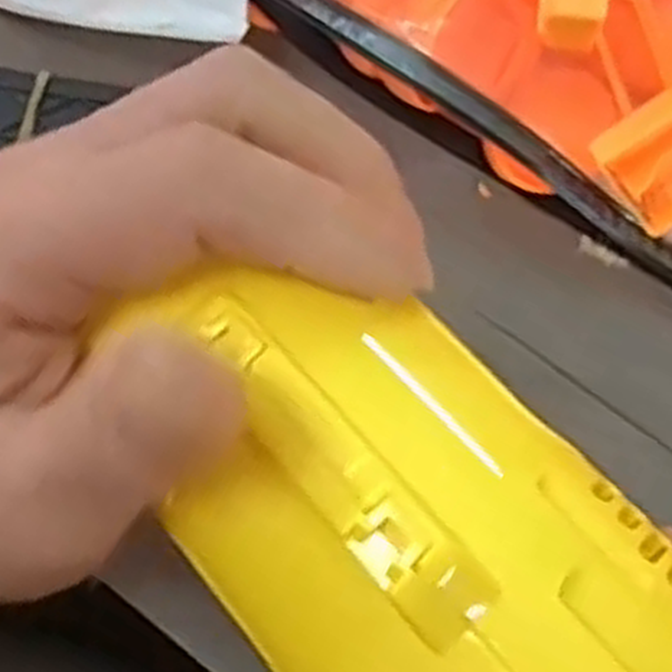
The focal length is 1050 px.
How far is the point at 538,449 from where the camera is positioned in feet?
0.518

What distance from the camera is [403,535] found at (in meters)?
0.140

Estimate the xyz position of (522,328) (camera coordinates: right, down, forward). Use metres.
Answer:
(0.059, -0.003, 0.335)

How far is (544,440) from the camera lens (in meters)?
0.159

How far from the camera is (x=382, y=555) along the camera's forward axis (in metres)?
0.140

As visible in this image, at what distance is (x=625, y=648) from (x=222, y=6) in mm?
233

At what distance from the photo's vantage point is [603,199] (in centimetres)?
32.0

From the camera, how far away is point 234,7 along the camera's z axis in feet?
1.031

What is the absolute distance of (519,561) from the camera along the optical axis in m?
0.145

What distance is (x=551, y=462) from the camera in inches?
6.18

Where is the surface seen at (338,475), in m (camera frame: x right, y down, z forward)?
(0.000, 0.019, 0.145)

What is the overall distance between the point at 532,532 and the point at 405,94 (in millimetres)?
210

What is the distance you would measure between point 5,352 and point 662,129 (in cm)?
20.5

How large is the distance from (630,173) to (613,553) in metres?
0.173

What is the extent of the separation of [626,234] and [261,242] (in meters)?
0.197

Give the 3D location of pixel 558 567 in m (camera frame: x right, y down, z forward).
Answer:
(0.030, 0.031, 0.146)

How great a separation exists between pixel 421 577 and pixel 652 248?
8.34 inches

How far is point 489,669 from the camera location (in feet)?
0.464
